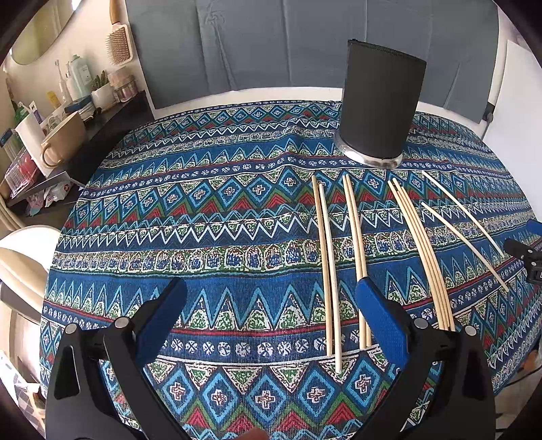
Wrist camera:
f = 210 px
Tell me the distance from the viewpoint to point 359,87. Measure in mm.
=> 207mm.
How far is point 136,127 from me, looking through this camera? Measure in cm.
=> 38.1cm.
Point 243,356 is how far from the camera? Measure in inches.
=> 5.4in.
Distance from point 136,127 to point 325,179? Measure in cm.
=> 43.9cm.
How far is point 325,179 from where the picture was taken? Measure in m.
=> 0.261m.
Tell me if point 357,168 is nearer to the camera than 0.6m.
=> Yes.
